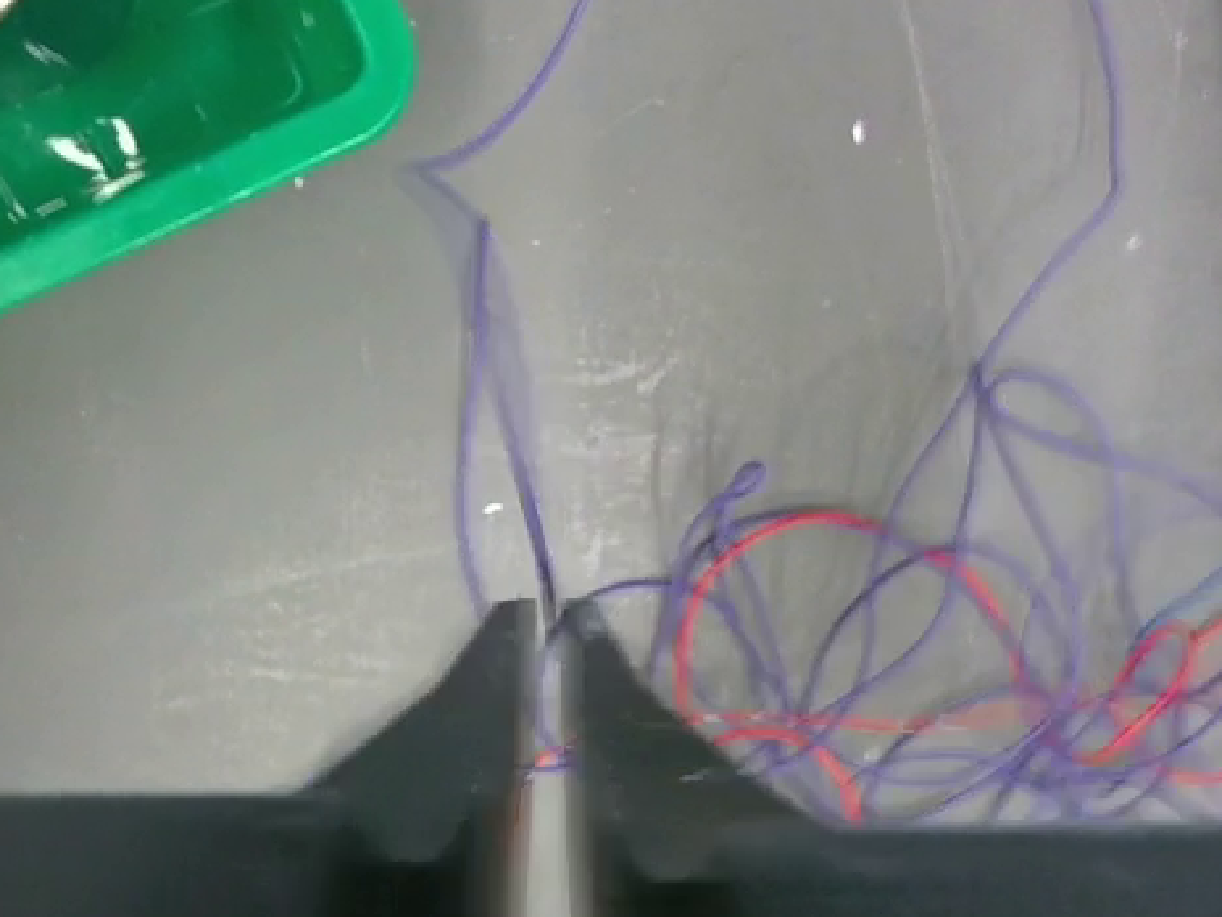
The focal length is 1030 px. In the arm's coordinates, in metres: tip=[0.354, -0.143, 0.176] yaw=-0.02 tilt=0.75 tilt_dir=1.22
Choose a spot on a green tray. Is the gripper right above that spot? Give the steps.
Green tray: pixel (204, 43)
Going straight down, the gripper lands at: (394, 474)
Offset right in the image ≈ -0.046 m
Offset up in the image ≈ 0.114 m
Image right, in the arm's axes = (cos(yaw), sin(yaw)) = (cos(-0.02), sin(-0.02)) = (1.000, -0.020)
Image up, in the arm's axes = (-sin(yaw), cos(yaw)) = (0.020, 1.000)
Move = offset right × image right + offset up × image up = -0.046 × (1.000, -0.020) + 0.114 × (0.020, 1.000) = (-0.044, 0.115) m
Goal = tip + move = (0.354, -0.143) + (-0.044, 0.115) = (0.310, -0.028) m
Length of the move = √((-0.044)² + 0.115²) = 0.123 m
Lined up (within 0.02 m)? 0.123 ≥ 0.02, so no
